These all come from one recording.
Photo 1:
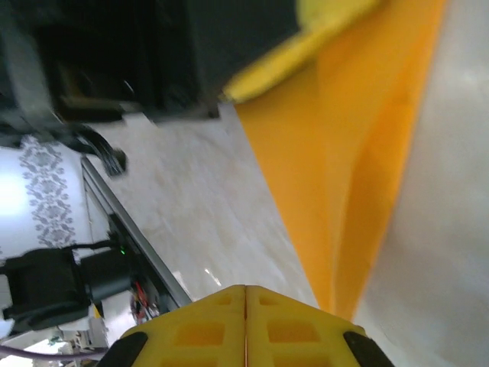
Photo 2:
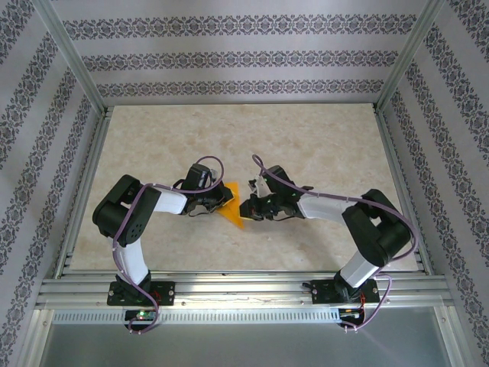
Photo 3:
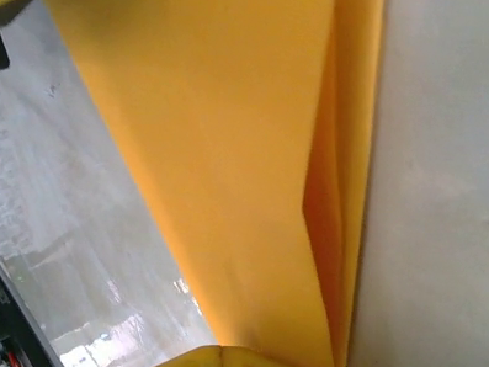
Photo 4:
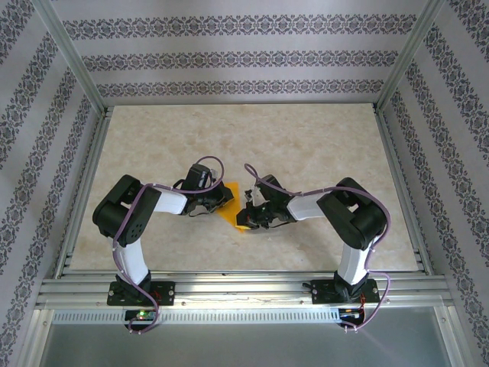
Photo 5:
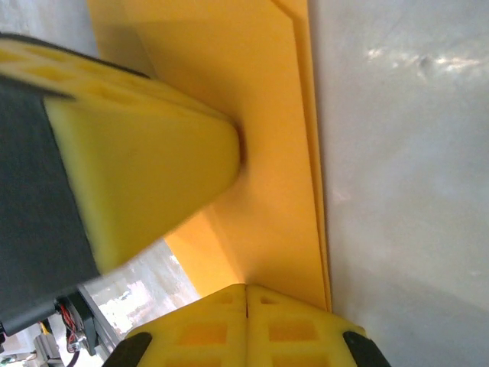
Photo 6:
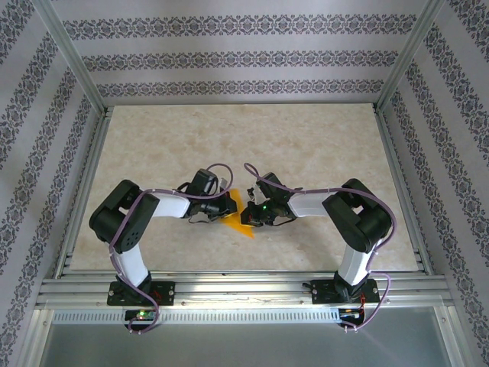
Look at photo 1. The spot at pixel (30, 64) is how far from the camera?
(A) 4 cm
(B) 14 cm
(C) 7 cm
(C)
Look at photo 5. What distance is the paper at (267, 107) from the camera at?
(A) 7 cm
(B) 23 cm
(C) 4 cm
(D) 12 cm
(A)
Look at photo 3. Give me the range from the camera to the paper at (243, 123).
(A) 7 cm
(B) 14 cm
(A)
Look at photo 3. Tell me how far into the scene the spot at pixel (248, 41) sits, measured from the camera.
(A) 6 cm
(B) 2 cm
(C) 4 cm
(A)
